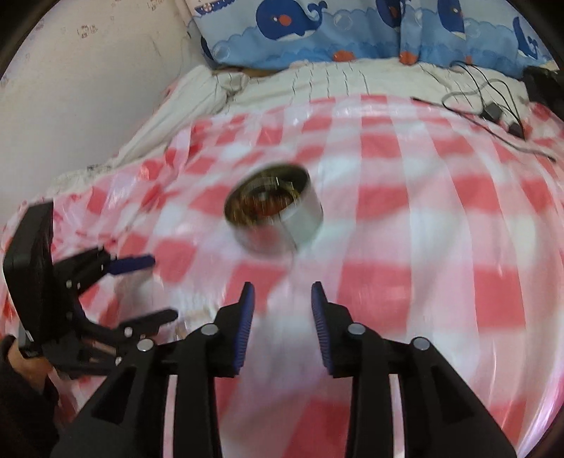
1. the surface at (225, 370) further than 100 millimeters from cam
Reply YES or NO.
NO.
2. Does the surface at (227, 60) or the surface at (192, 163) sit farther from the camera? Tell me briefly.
The surface at (227, 60) is deeper.
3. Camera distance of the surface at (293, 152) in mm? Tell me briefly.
The surface at (293, 152) sits about 344 millimeters away.
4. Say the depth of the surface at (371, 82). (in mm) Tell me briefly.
Depth: 439 millimeters.
